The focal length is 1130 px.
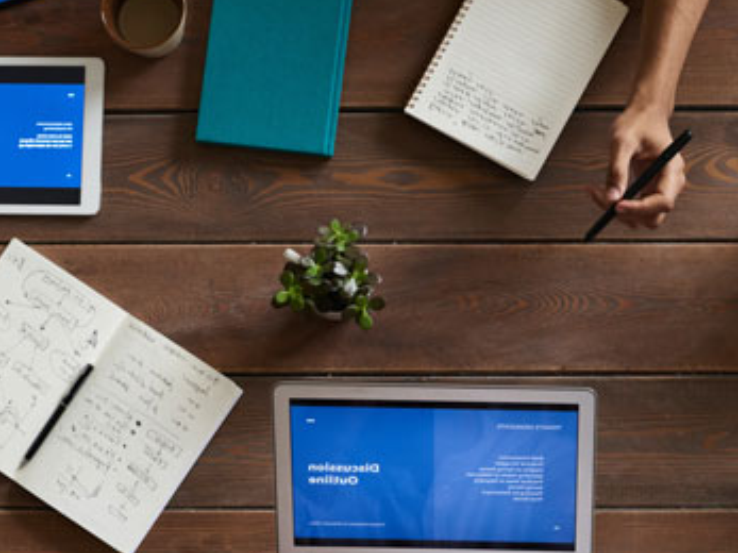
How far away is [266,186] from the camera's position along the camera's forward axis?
1.62m

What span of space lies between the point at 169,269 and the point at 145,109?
0.77 feet

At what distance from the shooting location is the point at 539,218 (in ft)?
5.17

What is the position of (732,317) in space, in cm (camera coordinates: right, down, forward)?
(51, 6, 153)

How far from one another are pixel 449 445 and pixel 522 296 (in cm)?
24

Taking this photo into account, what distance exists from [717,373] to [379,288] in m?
0.49

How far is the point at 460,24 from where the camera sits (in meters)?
1.60

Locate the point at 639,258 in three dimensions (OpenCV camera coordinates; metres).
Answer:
(0.38, -0.03, 1.55)

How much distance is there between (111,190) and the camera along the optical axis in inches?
64.4

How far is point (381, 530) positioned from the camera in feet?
4.88

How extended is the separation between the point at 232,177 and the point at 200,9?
0.82 ft

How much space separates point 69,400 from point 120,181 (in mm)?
316

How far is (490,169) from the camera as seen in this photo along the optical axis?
159 centimetres

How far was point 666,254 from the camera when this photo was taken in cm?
155

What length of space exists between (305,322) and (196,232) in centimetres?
20

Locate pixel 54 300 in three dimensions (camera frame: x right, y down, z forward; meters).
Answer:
(-0.44, 0.03, 1.62)

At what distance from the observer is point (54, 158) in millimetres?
1636

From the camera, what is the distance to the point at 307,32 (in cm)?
162
